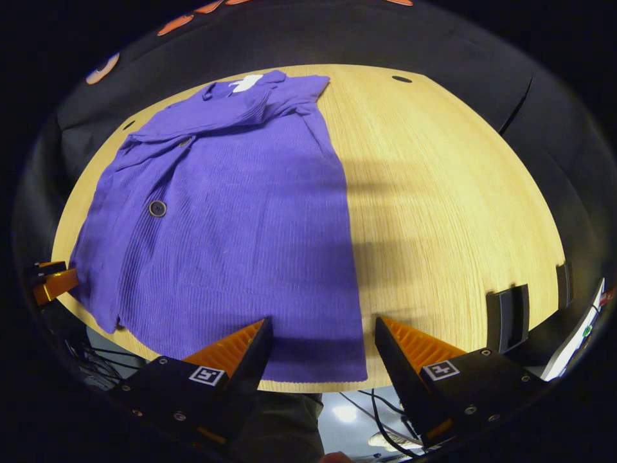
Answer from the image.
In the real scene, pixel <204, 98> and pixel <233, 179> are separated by 34.3 cm, point to point.
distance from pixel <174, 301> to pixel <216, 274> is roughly 5.1 cm
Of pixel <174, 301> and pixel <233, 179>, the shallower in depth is pixel <174, 301>.
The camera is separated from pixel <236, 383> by 6.5 cm.
